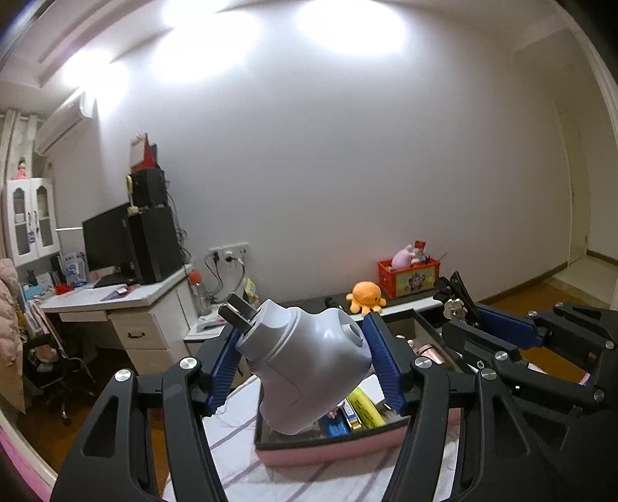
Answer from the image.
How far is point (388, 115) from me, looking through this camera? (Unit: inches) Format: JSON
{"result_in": 47}
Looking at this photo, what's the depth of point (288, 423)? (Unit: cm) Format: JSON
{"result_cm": 8}
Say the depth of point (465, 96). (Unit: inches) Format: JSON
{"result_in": 46}
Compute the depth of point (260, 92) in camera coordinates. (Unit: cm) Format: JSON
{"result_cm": 114}
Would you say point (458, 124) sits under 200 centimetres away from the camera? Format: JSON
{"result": true}
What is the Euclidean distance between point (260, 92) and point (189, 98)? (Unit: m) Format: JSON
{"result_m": 0.46}
